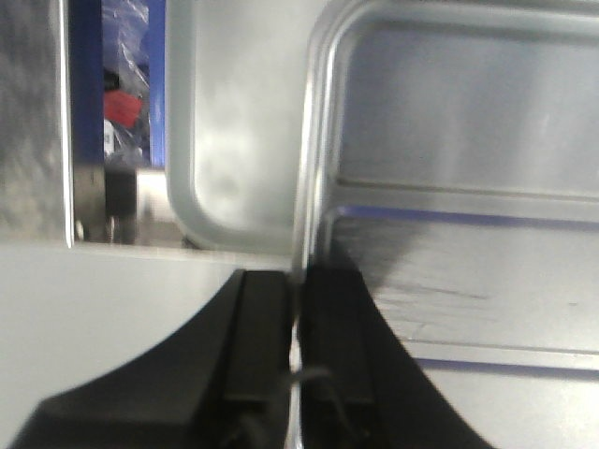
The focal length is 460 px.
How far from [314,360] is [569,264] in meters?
0.093

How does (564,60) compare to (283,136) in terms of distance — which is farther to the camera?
(283,136)

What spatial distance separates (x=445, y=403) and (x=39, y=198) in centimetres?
20.2

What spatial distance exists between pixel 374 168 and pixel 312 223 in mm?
23

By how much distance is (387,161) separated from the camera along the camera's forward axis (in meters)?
0.128

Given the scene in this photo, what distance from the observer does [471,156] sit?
0.129m

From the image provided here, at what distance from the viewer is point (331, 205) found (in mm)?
130

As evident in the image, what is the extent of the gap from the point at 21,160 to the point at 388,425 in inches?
8.04

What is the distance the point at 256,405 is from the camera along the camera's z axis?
0.074m

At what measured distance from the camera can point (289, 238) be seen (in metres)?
0.161

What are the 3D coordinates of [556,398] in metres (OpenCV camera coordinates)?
(0.083, 0.061, 0.147)

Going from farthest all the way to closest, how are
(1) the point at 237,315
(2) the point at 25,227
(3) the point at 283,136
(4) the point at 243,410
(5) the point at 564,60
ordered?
(2) the point at 25,227, (3) the point at 283,136, (5) the point at 564,60, (1) the point at 237,315, (4) the point at 243,410

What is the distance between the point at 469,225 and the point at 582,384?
65mm

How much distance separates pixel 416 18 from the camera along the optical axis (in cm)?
11.7

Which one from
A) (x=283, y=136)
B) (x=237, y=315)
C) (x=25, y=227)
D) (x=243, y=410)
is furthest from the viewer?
(x=25, y=227)

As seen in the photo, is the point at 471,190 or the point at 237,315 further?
the point at 471,190

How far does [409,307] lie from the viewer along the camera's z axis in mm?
141

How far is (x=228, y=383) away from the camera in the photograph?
0.076m

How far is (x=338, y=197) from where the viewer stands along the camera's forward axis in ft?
0.427

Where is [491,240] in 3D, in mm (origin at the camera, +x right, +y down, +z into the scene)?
(58, 11, 134)

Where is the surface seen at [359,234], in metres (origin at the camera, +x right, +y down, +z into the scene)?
(0.020, 0.009, 0.133)

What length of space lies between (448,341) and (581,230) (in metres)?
0.049

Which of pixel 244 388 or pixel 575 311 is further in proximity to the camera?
pixel 575 311
